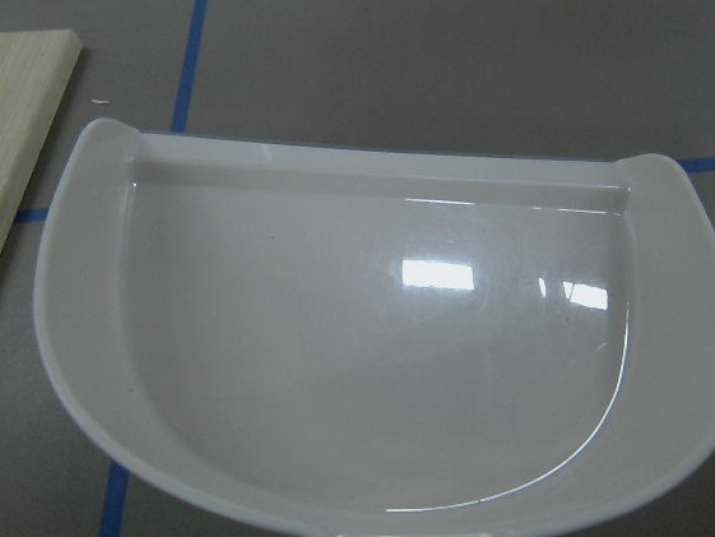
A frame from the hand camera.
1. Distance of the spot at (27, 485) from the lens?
Around 297 millimetres
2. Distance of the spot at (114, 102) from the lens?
Around 423 millimetres
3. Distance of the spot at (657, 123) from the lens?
Around 367 millimetres
